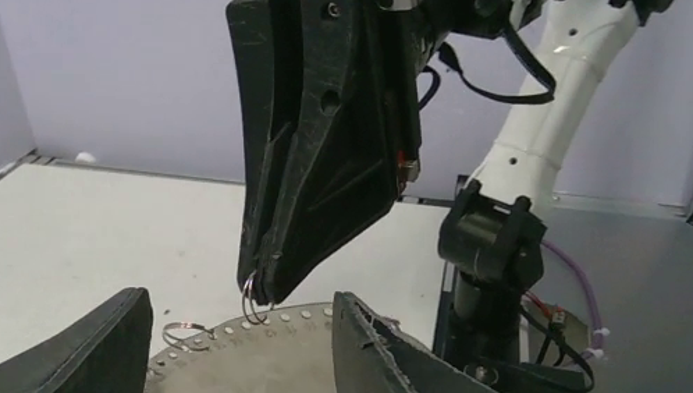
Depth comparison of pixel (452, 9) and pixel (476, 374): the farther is pixel (476, 374).
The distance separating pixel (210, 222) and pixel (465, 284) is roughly 37.1 cm.
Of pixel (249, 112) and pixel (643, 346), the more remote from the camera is pixel (643, 346).
